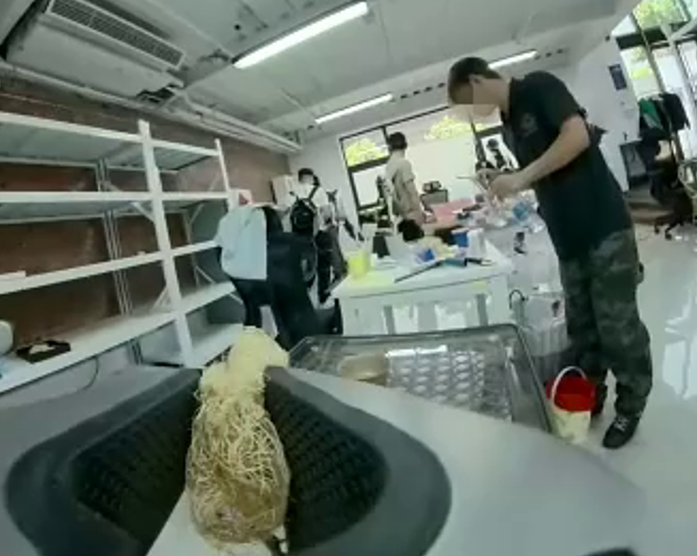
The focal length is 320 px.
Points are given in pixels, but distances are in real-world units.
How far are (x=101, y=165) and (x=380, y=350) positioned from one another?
96.55 inches

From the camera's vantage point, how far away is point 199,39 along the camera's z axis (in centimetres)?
216.0

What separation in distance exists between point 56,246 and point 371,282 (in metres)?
2.115

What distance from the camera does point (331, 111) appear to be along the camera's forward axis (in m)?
4.822

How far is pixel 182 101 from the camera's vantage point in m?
2.661

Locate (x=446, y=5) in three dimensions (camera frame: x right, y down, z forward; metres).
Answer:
(1.261, -2.733, 2.779)

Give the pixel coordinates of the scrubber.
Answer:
(235,471)

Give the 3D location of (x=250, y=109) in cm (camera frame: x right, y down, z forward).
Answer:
(-136.8, -253.0, 424.5)

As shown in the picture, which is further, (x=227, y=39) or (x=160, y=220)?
(x=227, y=39)

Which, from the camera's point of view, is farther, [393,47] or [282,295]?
[393,47]

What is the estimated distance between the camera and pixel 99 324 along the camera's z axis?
1.785m

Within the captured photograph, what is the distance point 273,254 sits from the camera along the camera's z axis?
153.3cm

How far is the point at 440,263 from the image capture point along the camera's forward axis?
48.63 inches

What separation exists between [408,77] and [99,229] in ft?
14.425

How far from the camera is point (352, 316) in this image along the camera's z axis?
3.909ft

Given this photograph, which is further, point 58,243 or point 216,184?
point 216,184

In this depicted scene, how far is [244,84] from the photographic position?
11.049ft

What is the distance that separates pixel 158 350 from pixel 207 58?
8.137ft
